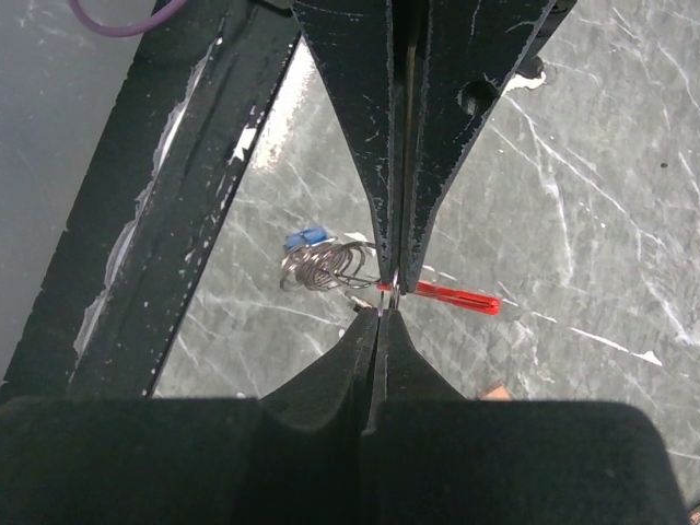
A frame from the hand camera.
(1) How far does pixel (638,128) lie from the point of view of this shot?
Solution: 16.5 inches
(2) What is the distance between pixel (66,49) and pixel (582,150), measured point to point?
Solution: 18.2 inches
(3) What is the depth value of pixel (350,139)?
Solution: 4.6 inches
